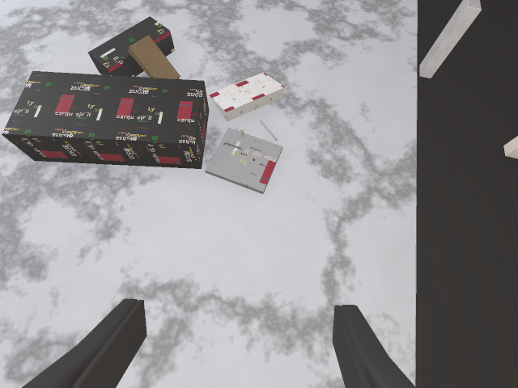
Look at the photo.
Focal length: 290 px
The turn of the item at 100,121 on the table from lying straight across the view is 2 deg.
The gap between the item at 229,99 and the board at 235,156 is 1.8 cm.
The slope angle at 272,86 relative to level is 19 deg.
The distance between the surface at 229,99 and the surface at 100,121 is 20.6 cm.
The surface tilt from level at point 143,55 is 35 deg.
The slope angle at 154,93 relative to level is 0 deg.
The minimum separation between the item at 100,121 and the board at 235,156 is 0.9 cm.
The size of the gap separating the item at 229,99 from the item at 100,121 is 1.5 cm.
